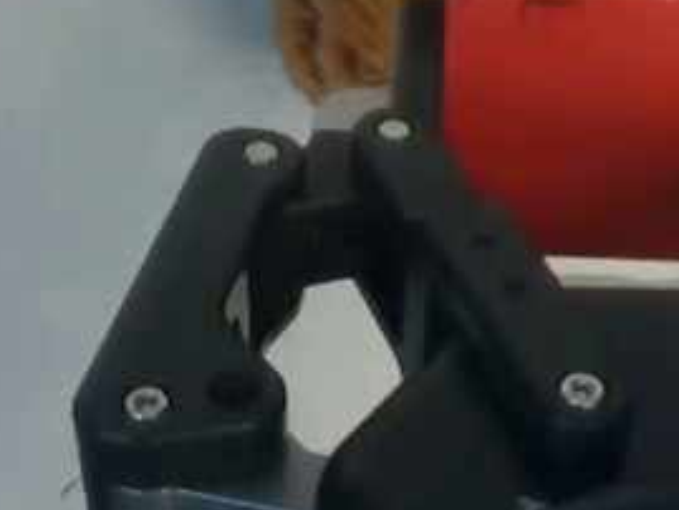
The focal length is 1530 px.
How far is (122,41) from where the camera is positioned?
43.1 centimetres

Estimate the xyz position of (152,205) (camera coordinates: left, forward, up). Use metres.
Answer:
(0.056, 0.464, 0.015)

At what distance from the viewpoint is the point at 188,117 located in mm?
446

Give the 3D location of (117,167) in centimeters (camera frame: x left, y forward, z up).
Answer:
(6.5, 45.5, 2.6)

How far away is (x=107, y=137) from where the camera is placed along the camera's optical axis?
0.449 metres

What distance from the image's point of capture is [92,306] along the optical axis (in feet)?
1.591

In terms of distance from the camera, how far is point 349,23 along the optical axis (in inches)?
14.76

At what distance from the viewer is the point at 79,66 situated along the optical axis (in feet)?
1.425

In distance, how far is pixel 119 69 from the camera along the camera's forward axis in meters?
0.436

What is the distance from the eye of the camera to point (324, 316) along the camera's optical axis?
49.3cm

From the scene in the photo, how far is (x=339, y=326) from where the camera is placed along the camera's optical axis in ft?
1.629

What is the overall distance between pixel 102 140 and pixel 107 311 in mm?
64

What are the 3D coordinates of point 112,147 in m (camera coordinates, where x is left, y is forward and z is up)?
(0.066, 0.450, 0.031)
